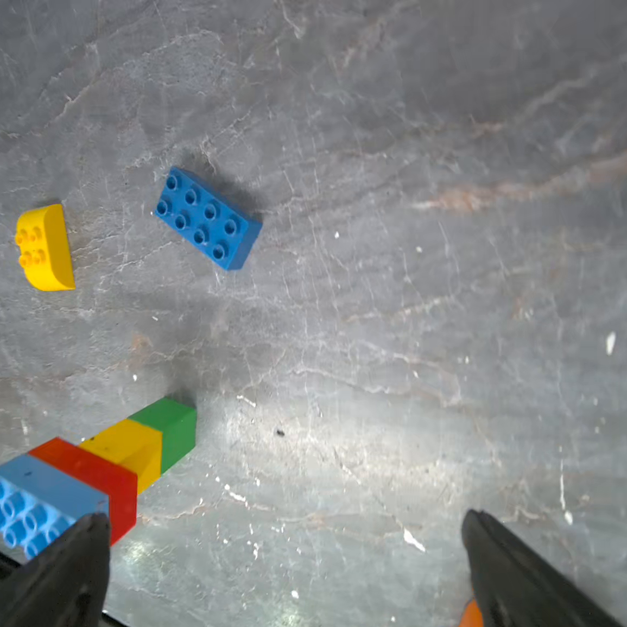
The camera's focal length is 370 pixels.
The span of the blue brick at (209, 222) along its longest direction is 6.7cm.
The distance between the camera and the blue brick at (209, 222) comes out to 22.5cm.
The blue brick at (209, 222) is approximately 3.3cm in width.
